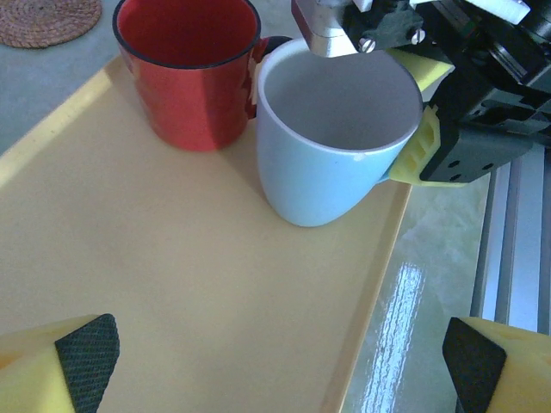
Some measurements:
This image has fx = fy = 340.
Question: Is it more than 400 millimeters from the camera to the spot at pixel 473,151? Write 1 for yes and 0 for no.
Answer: 0

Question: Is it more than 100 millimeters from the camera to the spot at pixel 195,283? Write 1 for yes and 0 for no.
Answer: 1

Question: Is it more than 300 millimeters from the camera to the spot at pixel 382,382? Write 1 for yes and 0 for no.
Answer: 0

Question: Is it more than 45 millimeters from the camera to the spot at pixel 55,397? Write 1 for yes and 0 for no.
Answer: 1

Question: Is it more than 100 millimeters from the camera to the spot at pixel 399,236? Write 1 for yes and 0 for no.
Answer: 1

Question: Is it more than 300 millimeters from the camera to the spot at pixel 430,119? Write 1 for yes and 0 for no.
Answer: 0

